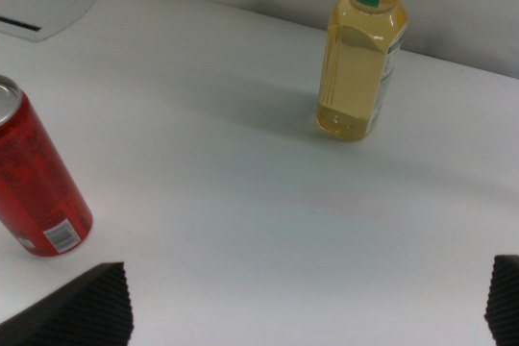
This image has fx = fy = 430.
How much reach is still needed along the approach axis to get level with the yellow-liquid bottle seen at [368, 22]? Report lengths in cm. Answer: 26.8 centimetres
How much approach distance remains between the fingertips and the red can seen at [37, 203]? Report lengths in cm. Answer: 16.9 centimetres
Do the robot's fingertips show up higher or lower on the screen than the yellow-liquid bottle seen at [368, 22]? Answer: lower
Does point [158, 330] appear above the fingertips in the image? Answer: no
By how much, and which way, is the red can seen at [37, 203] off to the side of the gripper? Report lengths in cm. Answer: left by 18.2 centimetres
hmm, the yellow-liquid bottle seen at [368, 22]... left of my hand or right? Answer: right
